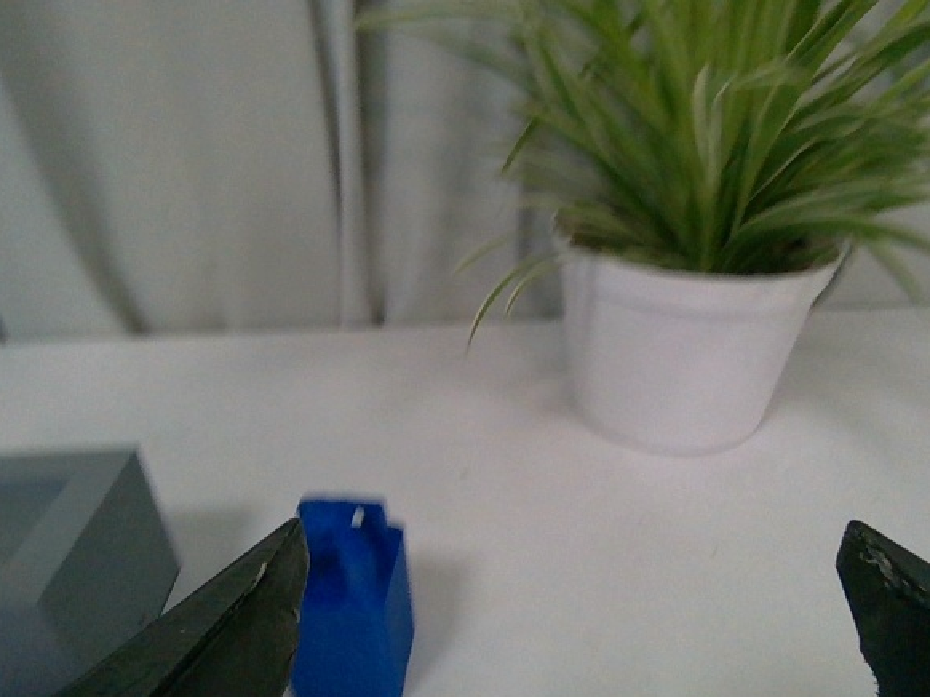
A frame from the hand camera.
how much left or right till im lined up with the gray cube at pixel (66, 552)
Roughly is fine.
left 173 millimeters
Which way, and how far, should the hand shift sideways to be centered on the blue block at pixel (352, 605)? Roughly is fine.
left 66 millimeters
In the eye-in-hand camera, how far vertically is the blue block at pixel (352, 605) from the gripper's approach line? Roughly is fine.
down 117 millimeters
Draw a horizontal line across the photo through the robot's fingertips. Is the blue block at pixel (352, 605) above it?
no
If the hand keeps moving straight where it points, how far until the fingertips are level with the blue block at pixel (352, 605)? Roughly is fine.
88 millimeters
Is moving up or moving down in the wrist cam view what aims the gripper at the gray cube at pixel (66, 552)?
down
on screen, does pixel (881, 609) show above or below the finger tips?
below
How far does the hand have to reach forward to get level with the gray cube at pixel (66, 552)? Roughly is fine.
97 millimeters
